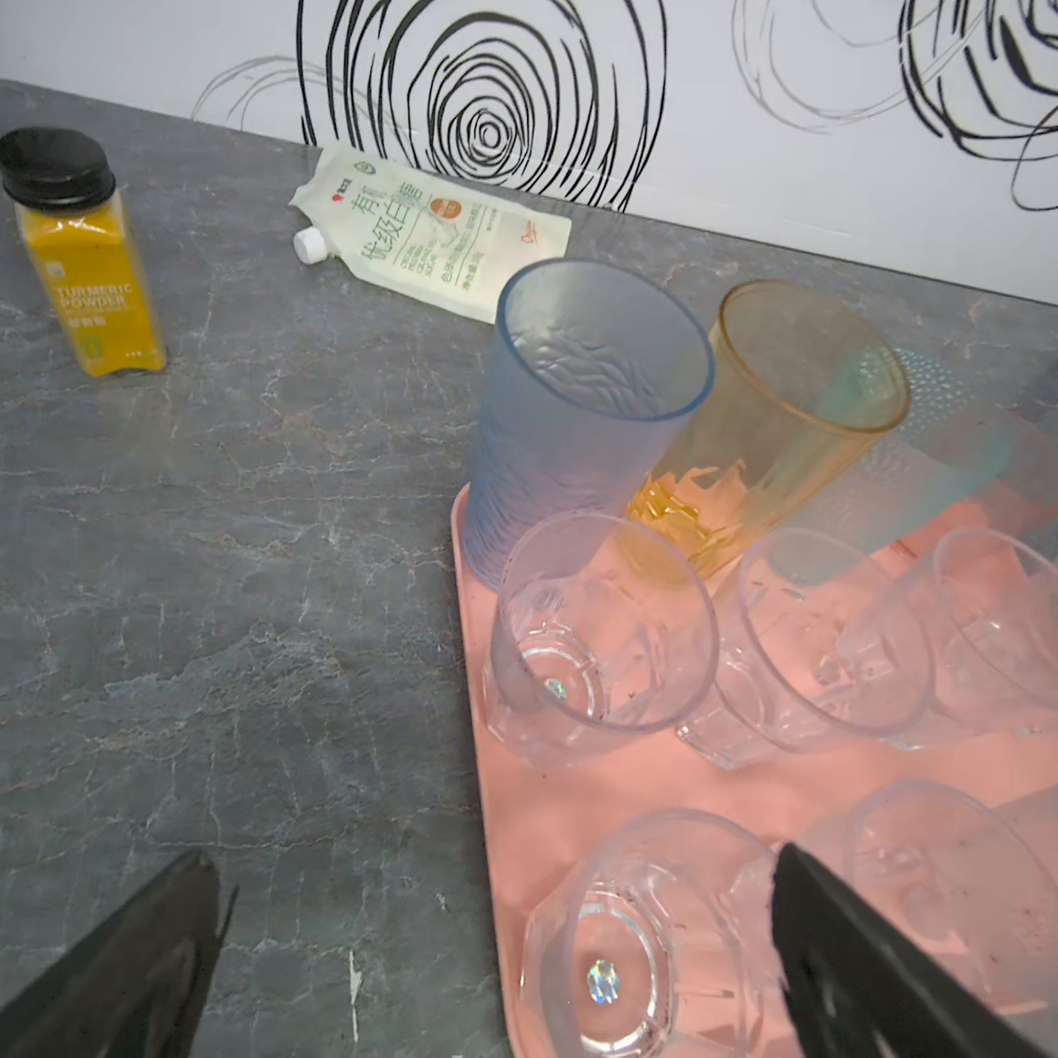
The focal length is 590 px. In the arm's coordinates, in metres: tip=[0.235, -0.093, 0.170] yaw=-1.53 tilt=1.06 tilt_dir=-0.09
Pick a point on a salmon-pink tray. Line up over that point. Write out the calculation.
Salmon-pink tray: at (552, 813)
Spot straight below the gripper: (395, 923)
Offset right in the picture ~ 0.065 m
Offset up in the picture ~ 0.038 m
Picture right, in the arm's axes = (cos(yaw), sin(yaw)) = (cos(-1.53), sin(-1.53)) = (0.041, -0.999)
Picture up, in the arm's axes = (-sin(yaw), cos(yaw)) = (0.999, 0.041)
Move = offset right * picture right + offset up * picture up = 0.065 * (0.041, -0.999) + 0.038 * (0.999, 0.041) = (0.041, -0.063) m
Target = tip + move = (0.235, -0.093) + (0.041, -0.063) = (0.276, -0.156) m
Length of the move = sqrt(0.041**2 + (-0.063)**2) = 0.075 m
Lined up already (within 0.02 m)? 0.075 >= 0.02, so no
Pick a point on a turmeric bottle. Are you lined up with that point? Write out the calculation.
Turmeric bottle: at (58, 182)
Spot straight below the gripper: (395, 923)
Offset right in the picture ~ -0.174 m
Offset up in the picture ~ 0.251 m
Picture right, in the arm's axes = (cos(yaw), sin(yaw)) = (cos(-1.53), sin(-1.53)) = (0.041, -0.999)
Picture up, in the arm's axes = (-sin(yaw), cos(yaw)) = (0.999, 0.041)
Move = offset right * picture right + offset up * picture up = -0.174 * (0.041, -0.999) + 0.251 * (0.999, 0.041) = (0.244, 0.184) m
Target = tip + move = (0.235, -0.093) + (0.244, 0.184) = (0.479, 0.091) m
Length of the move = sqrt(0.244**2 + 0.184**2) = 0.306 m
Lined up (within 0.02 m)? 0.306 >= 0.02, so no
